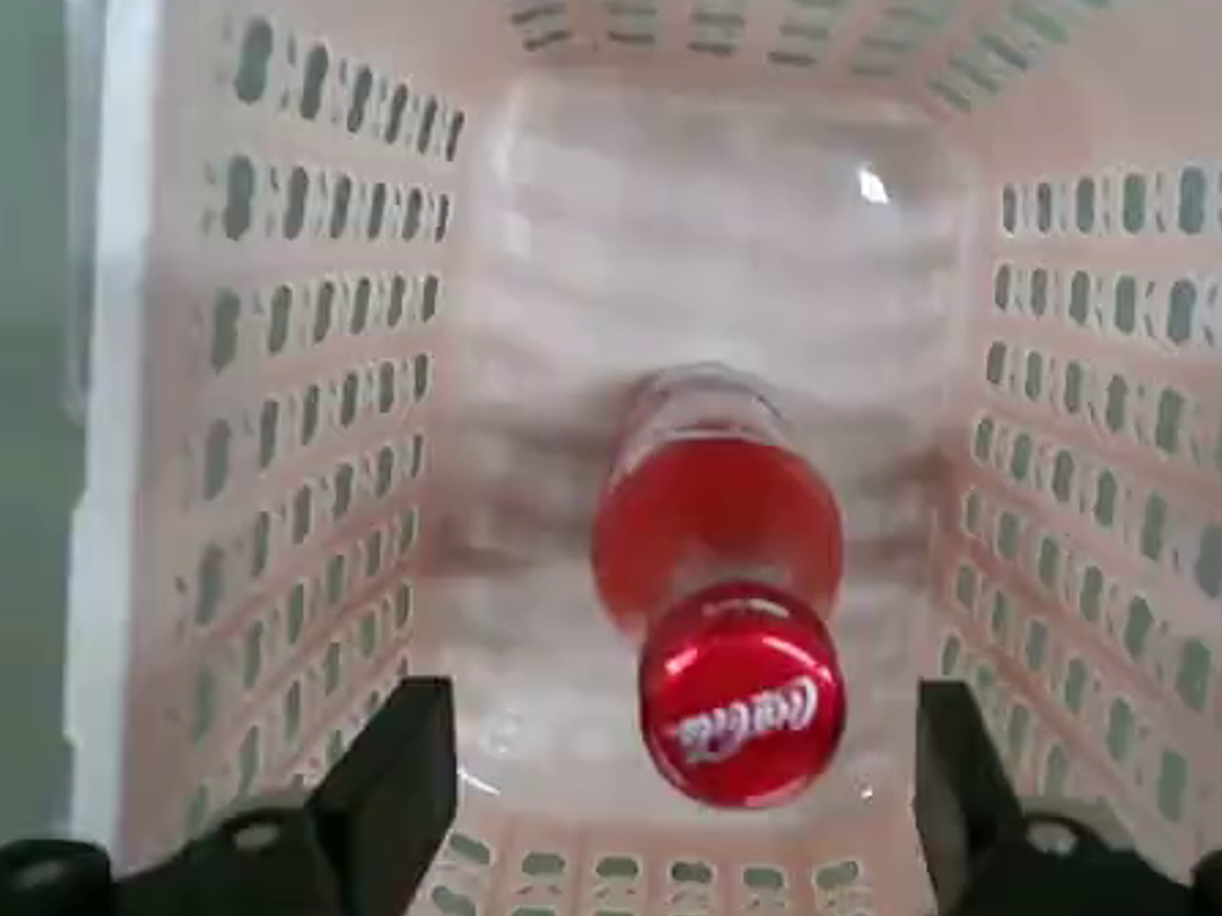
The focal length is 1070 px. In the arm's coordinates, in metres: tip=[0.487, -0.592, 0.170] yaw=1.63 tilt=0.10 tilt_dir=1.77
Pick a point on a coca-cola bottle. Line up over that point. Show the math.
Coca-cola bottle: at (734, 693)
Going straight down, the gripper lands at: (689, 717)
Error right in the picture ≈ 0.006 m
Error up in the picture ≈ 0.010 m
Picture right, in the arm's axes = (cos(yaw), sin(yaw)) = (cos(1.63), sin(1.63)) = (-0.059, 0.998)
Picture up, in the arm's axes = (-sin(yaw), cos(yaw)) = (-0.998, -0.059)
Move = error right × picture right + error up × picture up = 0.006 × (-0.059, 0.998) + 0.010 × (-0.998, -0.059) = (-0.010, 0.005) m
Target = tip + move = (0.487, -0.592) + (-0.010, 0.005) = (0.477, -0.587) m
Length of the move = √((-0.010)² + 0.005²) = 0.011 m
Already lined up (within 0.02 m)? 0.011 < 0.02, so yes
